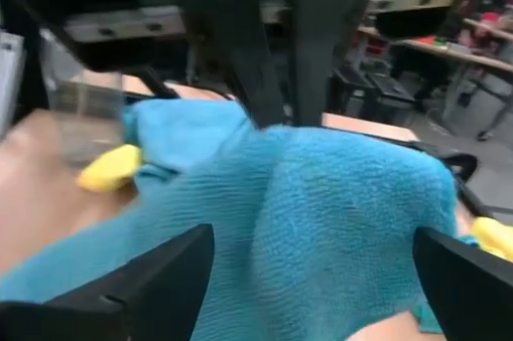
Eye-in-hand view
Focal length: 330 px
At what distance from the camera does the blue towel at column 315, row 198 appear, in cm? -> 10.8 cm
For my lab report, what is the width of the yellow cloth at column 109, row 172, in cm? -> 4.3 cm
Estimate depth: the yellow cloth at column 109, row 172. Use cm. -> 37.4 cm
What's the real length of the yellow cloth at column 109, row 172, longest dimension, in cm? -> 7.5 cm
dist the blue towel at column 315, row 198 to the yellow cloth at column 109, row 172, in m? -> 0.341 m
